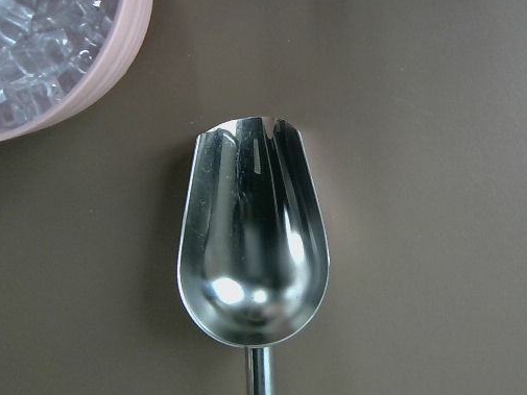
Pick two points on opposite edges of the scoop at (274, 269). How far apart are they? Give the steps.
Actual size ~ 9.8 cm
Edges: (177, 269), (328, 269)
Size in pixels = 328 - 177 = 151 px
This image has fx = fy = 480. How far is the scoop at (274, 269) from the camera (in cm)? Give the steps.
Distance = focal length * actual size / size in pixels = 480 * 9.8 / 151 = 31.2 cm
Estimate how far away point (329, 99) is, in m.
0.338
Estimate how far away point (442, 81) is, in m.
0.331
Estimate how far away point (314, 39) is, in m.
0.336
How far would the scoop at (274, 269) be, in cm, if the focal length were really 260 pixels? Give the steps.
Distance = focal length * actual size / size in pixels = 260 * 9.8 / 151 = 16.9 cm
